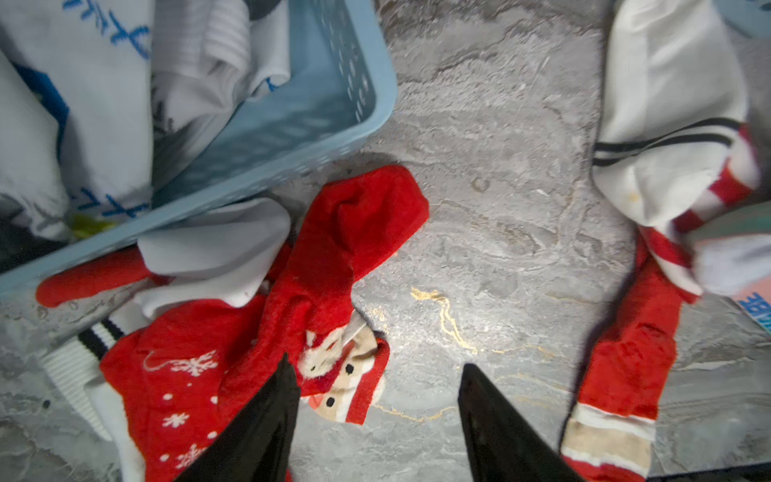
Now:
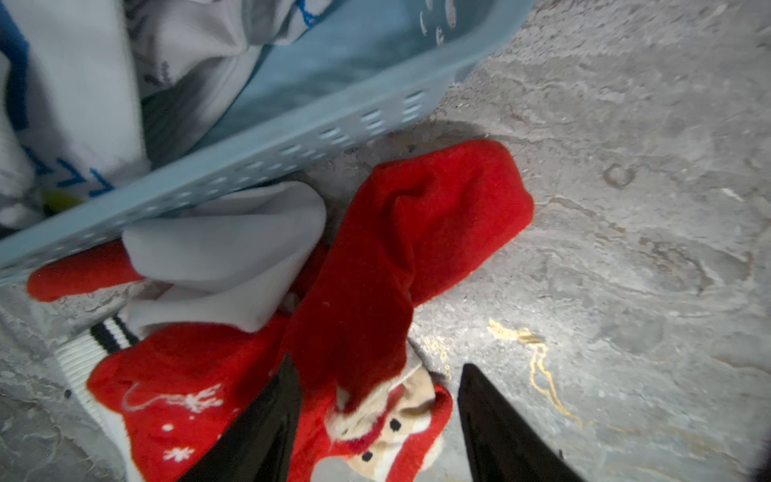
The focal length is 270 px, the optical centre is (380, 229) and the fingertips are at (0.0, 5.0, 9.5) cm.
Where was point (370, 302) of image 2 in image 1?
[326, 274]
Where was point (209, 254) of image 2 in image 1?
[205, 251]
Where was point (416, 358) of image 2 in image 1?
[362, 320]
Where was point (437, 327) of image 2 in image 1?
[376, 297]
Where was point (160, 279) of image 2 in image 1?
[165, 274]
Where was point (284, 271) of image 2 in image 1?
[263, 260]
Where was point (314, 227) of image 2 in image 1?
[282, 228]
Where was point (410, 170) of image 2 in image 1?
[348, 186]
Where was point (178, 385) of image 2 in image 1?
[184, 351]
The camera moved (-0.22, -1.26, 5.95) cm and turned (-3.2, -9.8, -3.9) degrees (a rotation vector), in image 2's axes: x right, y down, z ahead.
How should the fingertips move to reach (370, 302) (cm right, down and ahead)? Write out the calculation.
In image 1: (326, 274)
Lens distortion: small
Corrected for the turn = (326, 274) rotated by (3.2, 9.8, 3.9) degrees = (371, 256)
Shift in y = 256 - 302 = -46 px
Pixels from centre = 256 - 229 = 27 px
Depth = (focal length × move down - pixels from centre × move ahead) / shift = (270 × (-1.26) - 27 × 5.95) / (-46) = (-340.2 - 160.65) / (-46) = -500.85 / (-46) = 10.9 cm
Right of the camera = (x - centre x) × depth / focal length = (370 - 380) × 10.9 / 270 = -0.4 cm
Down from the camera = (y - centre y) × depth / focal length = (302 - 229) × 10.9 / 270 = 2.9 cm
Offset = (right, down, depth) - fingertips = (-0.4, 2.9, 10.9) - (0.0, 5.0, 9.5) = (-0.4, -2.1, 1.4) cm
Would closing now pinch that exact spot? no
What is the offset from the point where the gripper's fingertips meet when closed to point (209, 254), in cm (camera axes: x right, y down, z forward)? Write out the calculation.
In image 1: (205, 251)
Lens distortion: small
Corrected for the turn = (205, 251) rotated by (3.2, 9.8, 3.9) degrees = (264, 225)
Shift in x = 264 - 209 = 55 px
Pixels from centre = 264 - 380 = -116 px
Depth = (focal length × move right - pixels from centre × move ahead) / shift = (270 × (-0.22) - (-116) × 5.95) / 55 = (-59.4 - (-690.2)) / 55 = 630.8 / 55 = 11.5 cm
Right of the camera = (x - centre x) × depth / focal length = (209 - 380) × 11.5 / 270 = -7.3 cm
Down from the camera = (y - centre y) × depth / focal length = (254 - 229) × 11.5 / 270 = 1.1 cm
Offset = (right, down, depth) - fingertips = (-7.3, 1.1, 11.5) - (0.0, 5.0, 9.5) = (-7.3, -3.9, 2.0) cm
Would closing now pinch that exact spot? no
